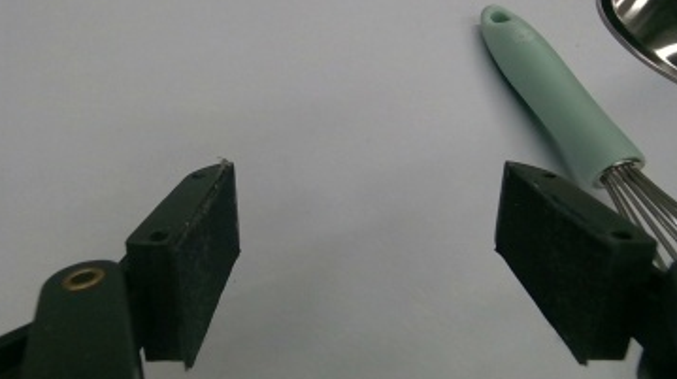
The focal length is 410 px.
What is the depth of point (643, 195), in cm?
15.6
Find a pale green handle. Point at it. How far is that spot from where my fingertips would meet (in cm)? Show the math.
Where the fingertips would meet: at (361, 193), depth: about 11.4 cm
Pale green handle: at (594, 144), depth: about 16.4 cm
Forward = object depth - fingertip depth = 16.4 - 11.4 = 5.0 cm
Right of the fingertips: about 9.9 cm
Down from the fingertips: about -1.6 cm
Distance = sqrt(forward^2 + right^2 + down^2) = sqrt(5.0^2 + 9.9^2 + (-1.6)^2) = 11.2 cm
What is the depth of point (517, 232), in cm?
9.2
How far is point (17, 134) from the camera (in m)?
0.168
